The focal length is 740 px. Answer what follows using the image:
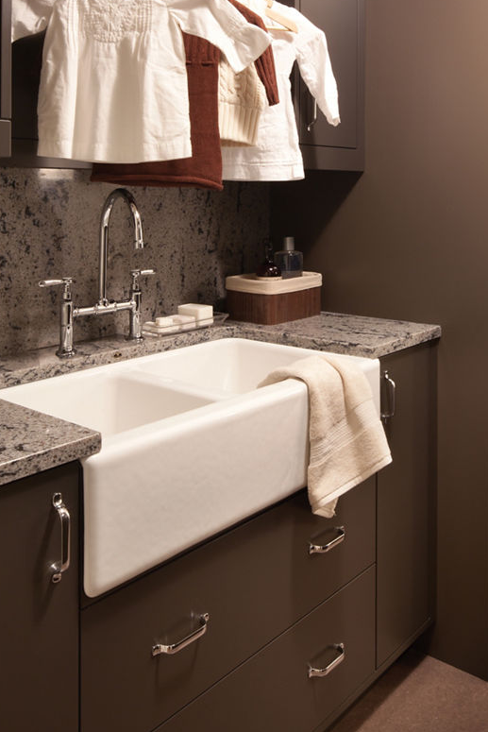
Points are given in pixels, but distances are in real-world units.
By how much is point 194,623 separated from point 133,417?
516 millimetres

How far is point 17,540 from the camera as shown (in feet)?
3.53

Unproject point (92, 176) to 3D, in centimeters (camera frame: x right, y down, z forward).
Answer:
(-34, -42, 163)

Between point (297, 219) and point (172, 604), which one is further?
point (297, 219)

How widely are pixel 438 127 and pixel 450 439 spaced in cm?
88

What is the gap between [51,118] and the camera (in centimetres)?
143

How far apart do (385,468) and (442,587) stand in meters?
0.53

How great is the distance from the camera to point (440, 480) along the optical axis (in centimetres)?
214

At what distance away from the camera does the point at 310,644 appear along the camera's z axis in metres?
1.68

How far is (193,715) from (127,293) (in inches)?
43.3

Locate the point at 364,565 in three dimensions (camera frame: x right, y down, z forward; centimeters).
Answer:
(30, 50, 187)

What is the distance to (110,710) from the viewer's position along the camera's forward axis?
48.5 inches

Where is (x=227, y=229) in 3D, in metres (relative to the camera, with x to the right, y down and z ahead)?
(-0.05, -0.43, 2.30)

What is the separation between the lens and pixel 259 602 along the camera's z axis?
4.96 feet

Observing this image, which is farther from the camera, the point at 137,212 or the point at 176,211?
the point at 176,211

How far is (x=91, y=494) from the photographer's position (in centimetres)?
114

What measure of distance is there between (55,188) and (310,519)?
1.00 metres

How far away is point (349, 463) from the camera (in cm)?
161

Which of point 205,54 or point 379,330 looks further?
point 379,330

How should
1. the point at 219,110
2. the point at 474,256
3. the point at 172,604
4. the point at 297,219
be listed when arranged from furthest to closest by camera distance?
the point at 297,219, the point at 474,256, the point at 219,110, the point at 172,604

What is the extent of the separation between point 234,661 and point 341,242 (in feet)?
4.25

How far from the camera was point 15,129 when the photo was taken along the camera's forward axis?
1466mm

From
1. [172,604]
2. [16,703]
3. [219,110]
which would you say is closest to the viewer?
[16,703]
